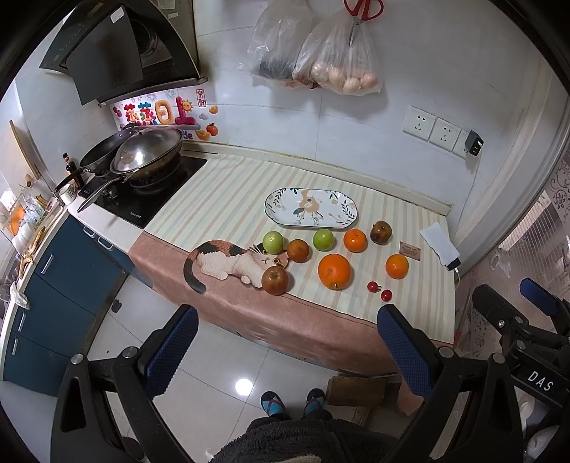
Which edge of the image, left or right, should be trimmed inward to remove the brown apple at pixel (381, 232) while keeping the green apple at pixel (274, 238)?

right

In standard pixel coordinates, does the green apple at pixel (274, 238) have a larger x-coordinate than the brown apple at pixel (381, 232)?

no

